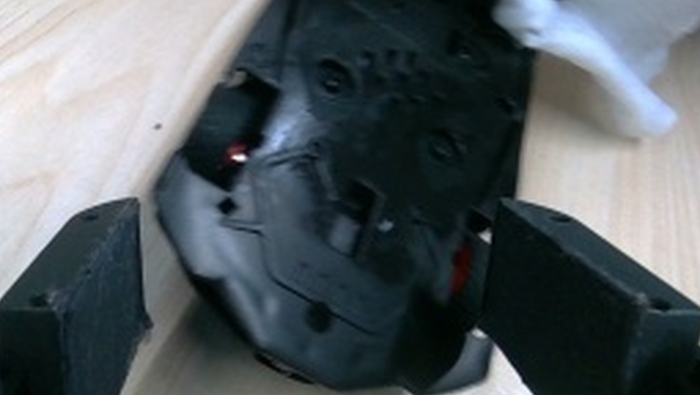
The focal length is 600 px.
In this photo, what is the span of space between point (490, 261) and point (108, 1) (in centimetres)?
13.2

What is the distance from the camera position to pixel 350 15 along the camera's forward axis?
12.0 cm

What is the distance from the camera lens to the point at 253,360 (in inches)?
4.66

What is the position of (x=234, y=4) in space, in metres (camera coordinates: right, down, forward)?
(-0.036, -0.060, 0.181)

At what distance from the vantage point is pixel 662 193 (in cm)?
18.9

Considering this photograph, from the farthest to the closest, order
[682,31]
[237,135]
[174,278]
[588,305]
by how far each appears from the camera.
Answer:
[682,31]
[174,278]
[237,135]
[588,305]

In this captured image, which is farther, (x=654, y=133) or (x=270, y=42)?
(x=654, y=133)

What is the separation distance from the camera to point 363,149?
10.5 cm

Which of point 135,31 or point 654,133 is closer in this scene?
point 135,31

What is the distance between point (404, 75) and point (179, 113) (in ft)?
0.203

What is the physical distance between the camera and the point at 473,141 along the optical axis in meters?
0.120

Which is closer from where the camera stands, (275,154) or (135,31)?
(275,154)

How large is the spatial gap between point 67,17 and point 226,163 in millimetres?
97

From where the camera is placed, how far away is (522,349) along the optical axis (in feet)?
0.286

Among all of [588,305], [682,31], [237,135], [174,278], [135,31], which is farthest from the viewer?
[682,31]

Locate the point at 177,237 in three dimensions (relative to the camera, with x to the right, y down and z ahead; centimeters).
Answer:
(-2.6, 0.6, 8.6)

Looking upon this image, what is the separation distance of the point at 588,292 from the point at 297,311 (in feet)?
0.128

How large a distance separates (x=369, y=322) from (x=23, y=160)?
0.088 m

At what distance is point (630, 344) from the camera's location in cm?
6.8

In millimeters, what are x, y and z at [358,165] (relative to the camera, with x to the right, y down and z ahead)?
(1, -5, 103)

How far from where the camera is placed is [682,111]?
0.717 feet

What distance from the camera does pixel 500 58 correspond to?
0.480 feet

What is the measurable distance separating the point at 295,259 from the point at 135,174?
61 mm
